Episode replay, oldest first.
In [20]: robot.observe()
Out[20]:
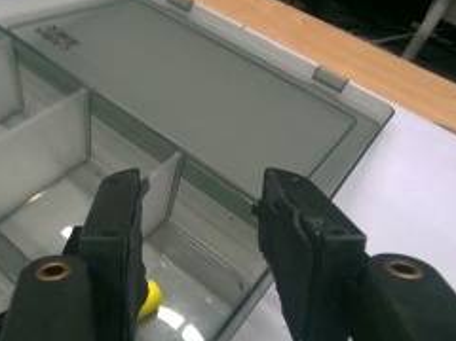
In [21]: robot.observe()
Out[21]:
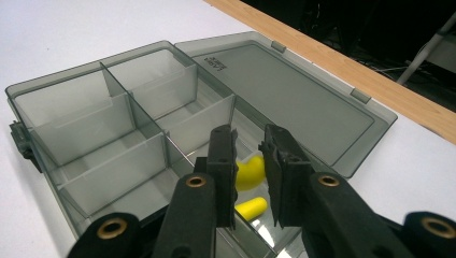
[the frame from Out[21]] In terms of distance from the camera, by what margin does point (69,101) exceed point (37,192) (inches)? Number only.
1.3
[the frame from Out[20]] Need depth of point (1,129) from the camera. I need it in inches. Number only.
7.4
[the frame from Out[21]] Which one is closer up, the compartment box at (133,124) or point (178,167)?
point (178,167)
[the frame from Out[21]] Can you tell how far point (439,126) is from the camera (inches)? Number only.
11.0
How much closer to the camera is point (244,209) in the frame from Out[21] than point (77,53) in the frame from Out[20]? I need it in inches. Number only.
2.7
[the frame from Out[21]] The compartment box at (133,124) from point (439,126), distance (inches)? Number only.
13.5
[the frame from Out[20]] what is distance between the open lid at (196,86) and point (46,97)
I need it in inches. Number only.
3.4
